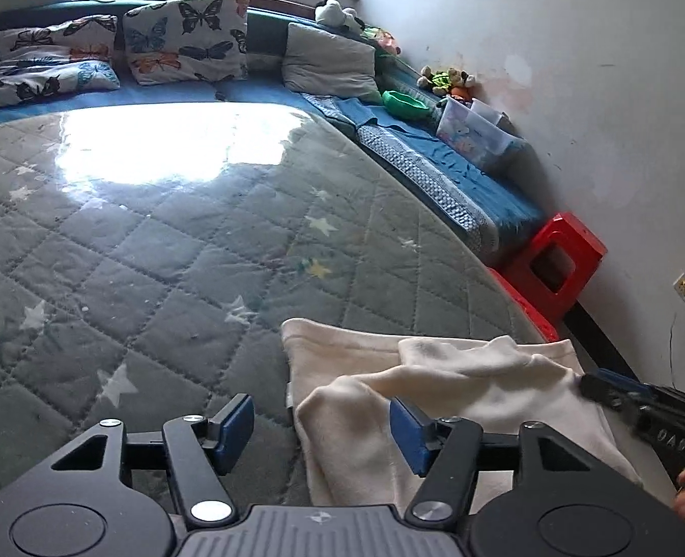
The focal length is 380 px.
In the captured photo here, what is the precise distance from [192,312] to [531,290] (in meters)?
1.56

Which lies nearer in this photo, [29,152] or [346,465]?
[346,465]

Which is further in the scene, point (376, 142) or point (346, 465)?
point (376, 142)

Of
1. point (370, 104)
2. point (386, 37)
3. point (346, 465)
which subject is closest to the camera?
point (346, 465)

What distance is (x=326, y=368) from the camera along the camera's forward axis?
0.664 feet

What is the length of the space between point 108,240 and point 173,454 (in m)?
0.20

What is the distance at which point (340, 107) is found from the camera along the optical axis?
171.9cm

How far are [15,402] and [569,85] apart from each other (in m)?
2.11

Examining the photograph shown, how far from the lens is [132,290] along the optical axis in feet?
0.66

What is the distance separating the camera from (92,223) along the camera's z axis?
228mm

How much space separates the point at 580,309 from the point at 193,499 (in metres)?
2.00

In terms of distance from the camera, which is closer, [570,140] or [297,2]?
[570,140]

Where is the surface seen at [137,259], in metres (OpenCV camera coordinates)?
(-0.132, -0.014, 0.220)

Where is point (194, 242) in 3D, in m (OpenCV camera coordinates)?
(-0.104, -0.027, 0.251)

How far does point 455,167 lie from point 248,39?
3.990 ft

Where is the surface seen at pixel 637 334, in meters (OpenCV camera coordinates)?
(1.428, 0.231, 1.393)

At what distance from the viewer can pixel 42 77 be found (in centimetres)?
91.5

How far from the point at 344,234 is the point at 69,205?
230mm

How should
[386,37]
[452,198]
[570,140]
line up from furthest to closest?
[386,37] > [570,140] > [452,198]

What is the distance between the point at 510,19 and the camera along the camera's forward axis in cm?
156.4

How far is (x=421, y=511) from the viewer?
2.42 inches

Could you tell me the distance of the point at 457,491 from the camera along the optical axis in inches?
2.66

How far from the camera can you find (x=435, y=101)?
187.2cm
